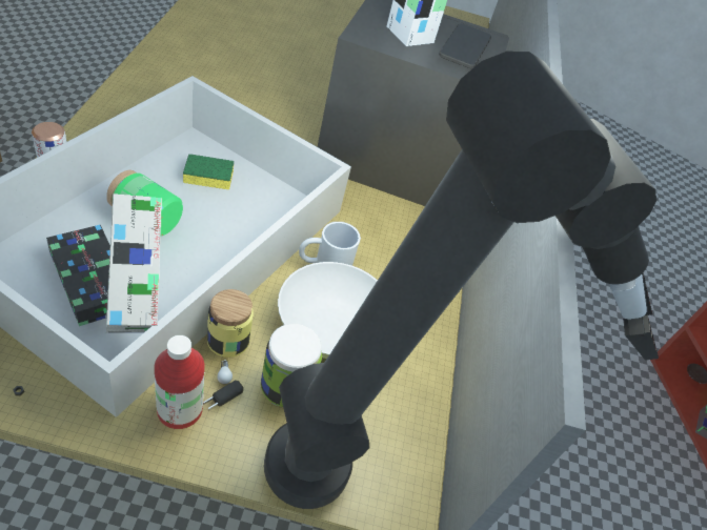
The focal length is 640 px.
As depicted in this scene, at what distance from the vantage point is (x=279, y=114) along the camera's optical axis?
4.901 feet

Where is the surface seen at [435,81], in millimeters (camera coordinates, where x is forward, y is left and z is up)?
(1170, -149, 337)

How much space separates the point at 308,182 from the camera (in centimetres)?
129.4

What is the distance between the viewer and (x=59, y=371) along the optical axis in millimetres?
951

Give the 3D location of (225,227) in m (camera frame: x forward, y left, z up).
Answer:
(1.215, 0.245, 0.072)

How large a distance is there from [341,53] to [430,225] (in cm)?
71.5

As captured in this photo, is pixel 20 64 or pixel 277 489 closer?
pixel 277 489

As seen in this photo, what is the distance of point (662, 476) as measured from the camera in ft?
6.062

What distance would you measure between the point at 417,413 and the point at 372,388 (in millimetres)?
337

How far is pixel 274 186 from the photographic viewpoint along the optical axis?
1319 mm

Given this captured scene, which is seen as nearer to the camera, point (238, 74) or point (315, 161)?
point (315, 161)

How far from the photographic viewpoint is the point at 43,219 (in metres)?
1.142

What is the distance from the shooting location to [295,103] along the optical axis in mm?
1534

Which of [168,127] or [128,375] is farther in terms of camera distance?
[168,127]

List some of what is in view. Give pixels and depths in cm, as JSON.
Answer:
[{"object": "bottle", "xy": [179, 384], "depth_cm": 84.7}, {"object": "plug", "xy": [225, 393], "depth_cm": 96.6}, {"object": "sponge", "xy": [208, 171], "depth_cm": 126.6}, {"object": "jar", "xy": [229, 323], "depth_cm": 96.1}]

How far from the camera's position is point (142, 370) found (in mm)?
920

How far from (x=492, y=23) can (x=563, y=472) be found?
1.359 m

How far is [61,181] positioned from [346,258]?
52.9cm
